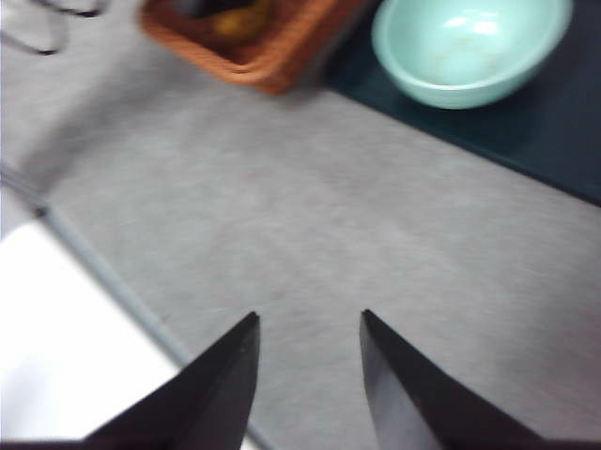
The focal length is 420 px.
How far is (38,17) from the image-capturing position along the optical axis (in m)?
0.597

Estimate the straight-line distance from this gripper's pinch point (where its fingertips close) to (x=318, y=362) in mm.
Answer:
187

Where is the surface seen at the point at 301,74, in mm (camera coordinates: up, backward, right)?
(141, -399, -6)

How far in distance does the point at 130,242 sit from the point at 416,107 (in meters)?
0.280

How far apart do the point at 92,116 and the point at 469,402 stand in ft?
1.658

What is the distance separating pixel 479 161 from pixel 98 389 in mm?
348

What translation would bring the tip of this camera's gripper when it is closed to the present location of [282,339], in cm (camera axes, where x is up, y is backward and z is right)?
(-5.6, -18.8, -2.0)

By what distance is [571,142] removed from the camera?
29.4cm

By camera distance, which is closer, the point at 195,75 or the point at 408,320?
the point at 408,320

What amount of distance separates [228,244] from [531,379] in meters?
0.238

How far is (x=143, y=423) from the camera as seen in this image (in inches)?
2.78

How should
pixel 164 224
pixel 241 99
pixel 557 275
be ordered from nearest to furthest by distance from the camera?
pixel 557 275 → pixel 164 224 → pixel 241 99

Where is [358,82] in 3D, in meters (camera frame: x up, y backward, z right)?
(0.125, -0.373, 0.044)

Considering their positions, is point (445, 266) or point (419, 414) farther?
point (445, 266)

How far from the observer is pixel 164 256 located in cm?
37.4

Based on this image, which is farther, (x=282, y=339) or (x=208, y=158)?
(x=208, y=158)

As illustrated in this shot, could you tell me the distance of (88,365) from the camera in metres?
0.356

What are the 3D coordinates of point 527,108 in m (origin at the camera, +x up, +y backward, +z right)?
(0.086, -0.315, 0.162)

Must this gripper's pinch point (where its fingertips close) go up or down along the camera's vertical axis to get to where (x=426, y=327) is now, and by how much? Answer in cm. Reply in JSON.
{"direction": "down", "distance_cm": 4.0}

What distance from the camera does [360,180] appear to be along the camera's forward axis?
339mm

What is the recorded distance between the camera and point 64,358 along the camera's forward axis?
1.202 ft

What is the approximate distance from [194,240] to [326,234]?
0.392 feet

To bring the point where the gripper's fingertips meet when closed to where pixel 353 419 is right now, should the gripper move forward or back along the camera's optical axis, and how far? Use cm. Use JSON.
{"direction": "forward", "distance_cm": 15.4}

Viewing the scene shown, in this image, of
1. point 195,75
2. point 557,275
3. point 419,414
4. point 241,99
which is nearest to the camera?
point 419,414

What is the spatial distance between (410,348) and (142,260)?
0.330 meters

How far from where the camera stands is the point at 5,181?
1.555 ft

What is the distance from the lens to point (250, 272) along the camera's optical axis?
34.0cm
